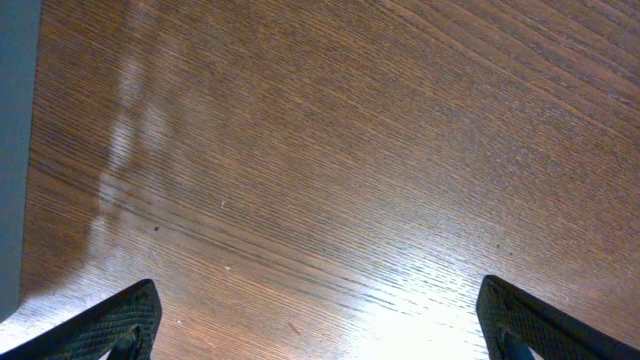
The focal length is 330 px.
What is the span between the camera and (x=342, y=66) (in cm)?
17.0

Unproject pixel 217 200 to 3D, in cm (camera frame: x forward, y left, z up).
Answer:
(20.0, 6.4, -1.2)

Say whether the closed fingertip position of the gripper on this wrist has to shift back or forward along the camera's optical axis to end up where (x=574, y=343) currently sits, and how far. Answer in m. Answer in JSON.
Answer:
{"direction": "back", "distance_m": 0.035}

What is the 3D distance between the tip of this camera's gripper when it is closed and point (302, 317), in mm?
146

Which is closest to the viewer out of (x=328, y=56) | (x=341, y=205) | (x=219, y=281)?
(x=328, y=56)

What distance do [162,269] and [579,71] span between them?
0.272 m

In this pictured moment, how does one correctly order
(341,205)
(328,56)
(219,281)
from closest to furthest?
(328,56) < (341,205) < (219,281)

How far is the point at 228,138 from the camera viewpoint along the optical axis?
0.187 meters

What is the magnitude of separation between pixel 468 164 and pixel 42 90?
0.808 ft

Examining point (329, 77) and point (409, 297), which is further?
point (409, 297)

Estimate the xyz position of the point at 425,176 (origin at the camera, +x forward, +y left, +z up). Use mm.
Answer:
(187, -60, 3)

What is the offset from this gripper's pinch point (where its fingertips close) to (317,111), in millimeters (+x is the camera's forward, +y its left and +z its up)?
(83, 1, 72)

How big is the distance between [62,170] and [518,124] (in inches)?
10.61

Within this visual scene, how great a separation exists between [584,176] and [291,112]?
0.169m

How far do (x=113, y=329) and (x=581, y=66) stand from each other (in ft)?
0.726

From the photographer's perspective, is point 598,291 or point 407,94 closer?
point 407,94

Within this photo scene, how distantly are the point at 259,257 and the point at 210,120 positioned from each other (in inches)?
3.61

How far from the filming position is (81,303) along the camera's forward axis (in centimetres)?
23.5

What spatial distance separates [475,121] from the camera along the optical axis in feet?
0.575

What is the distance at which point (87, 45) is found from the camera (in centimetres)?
17.4

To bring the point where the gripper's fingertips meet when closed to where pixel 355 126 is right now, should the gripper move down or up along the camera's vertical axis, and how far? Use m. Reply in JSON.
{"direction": "up", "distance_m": 0.064}

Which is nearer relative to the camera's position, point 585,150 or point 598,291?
point 585,150

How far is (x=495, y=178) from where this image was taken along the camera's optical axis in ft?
0.607

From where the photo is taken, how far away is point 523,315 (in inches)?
2.94

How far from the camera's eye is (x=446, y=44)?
0.536 ft

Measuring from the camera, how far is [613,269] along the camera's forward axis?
0.200 m

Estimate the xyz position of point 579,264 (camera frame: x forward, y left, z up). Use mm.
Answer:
(200, -161, -52)
